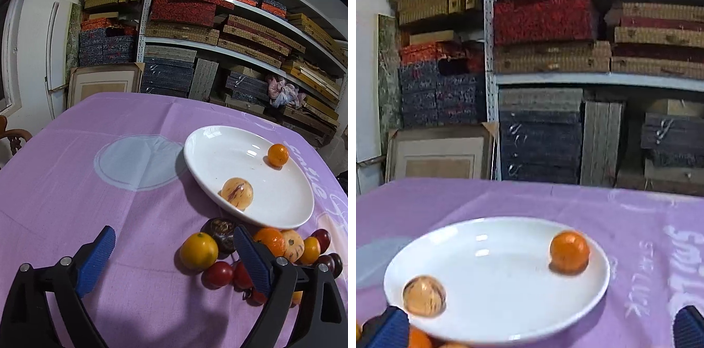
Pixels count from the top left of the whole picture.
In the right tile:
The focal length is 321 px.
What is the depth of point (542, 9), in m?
1.101
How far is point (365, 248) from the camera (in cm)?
46.8
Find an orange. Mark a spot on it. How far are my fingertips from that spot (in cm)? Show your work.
Where the fingertips would meet: at (542, 308), depth ~ 12.9 cm
Orange: at (569, 252), depth ~ 37.3 cm
Forward = object depth - fingertip depth = 37.3 - 12.9 = 24.4 cm
Right of the fingertips ~ 3.3 cm
Down from the fingertips ~ 0.0 cm
Distance = sqrt(forward**2 + right**2 + down**2) = sqrt(24.4**2 + 3.3**2 + 0.0**2) = 24.6 cm
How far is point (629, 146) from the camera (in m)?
1.433
